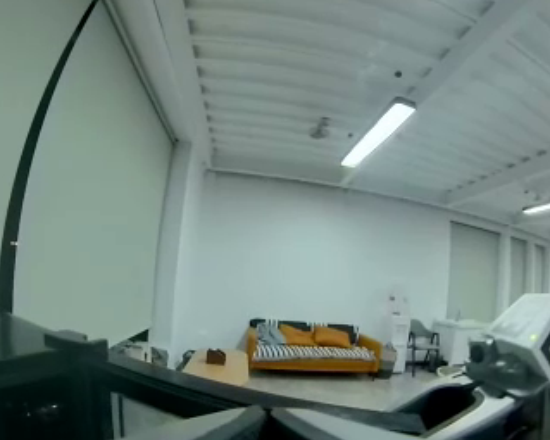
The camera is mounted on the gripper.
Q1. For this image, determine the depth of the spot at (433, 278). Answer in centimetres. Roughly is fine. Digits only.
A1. 413

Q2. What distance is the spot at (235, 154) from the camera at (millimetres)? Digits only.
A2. 3884

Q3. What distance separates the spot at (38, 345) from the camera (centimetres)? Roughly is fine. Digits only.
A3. 24

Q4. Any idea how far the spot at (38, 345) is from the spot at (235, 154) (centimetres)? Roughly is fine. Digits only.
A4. 382

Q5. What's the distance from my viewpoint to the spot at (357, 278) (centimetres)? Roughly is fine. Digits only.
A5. 393

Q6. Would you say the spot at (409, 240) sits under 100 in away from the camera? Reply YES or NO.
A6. NO

